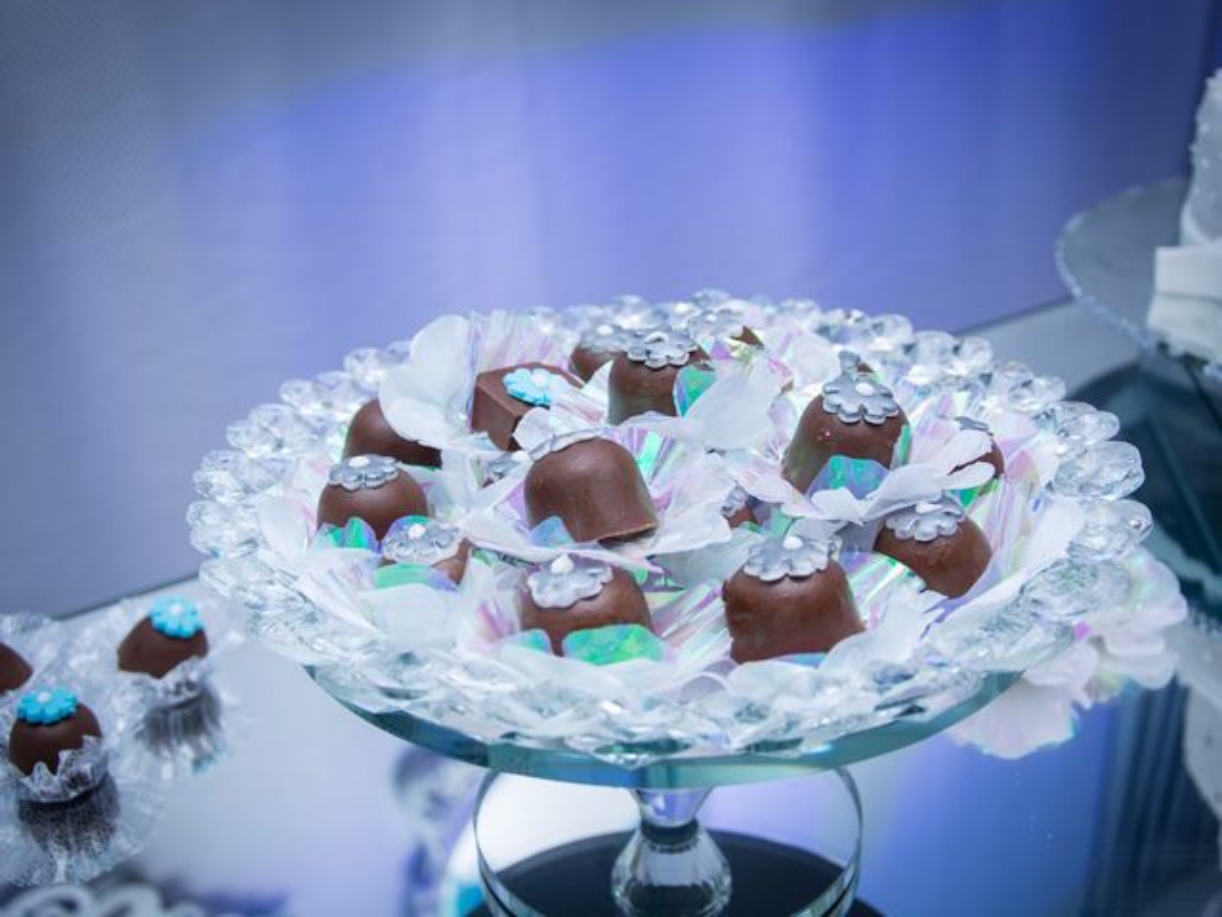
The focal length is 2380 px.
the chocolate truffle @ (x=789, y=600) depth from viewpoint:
70 cm.
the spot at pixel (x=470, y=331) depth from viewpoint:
87 cm.
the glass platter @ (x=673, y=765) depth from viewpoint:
68 cm.
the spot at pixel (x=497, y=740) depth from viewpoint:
68 cm.
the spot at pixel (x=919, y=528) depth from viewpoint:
74 cm.
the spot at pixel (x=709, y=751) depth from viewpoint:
67 cm.
